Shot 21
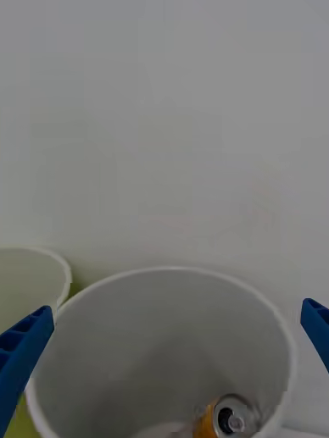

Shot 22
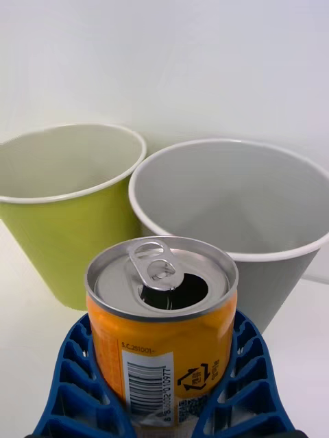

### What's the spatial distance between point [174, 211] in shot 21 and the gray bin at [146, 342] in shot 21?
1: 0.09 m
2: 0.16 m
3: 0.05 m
2

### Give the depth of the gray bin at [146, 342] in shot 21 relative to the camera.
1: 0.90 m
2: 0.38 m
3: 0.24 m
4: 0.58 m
2

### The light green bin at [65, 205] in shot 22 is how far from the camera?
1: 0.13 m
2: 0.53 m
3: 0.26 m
3

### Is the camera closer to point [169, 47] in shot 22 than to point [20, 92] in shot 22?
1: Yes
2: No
1

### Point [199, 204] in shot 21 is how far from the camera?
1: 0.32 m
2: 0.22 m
1

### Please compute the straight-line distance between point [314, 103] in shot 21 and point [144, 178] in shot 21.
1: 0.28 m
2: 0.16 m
2

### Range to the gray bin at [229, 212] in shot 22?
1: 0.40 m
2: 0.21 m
1

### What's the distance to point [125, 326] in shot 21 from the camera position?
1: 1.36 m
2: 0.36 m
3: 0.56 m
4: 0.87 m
2

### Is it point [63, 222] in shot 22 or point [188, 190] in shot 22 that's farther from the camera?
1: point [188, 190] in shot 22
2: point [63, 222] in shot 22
1

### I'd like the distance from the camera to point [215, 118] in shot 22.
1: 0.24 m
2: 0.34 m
2

